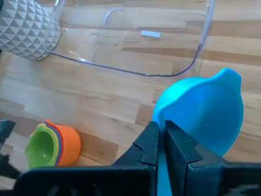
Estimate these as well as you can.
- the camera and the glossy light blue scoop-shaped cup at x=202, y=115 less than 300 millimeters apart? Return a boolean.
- true
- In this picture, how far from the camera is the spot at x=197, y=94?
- around 122 millimeters
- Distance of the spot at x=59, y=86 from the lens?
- around 416 millimeters
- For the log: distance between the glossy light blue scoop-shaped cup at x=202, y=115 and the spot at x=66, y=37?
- around 406 millimeters
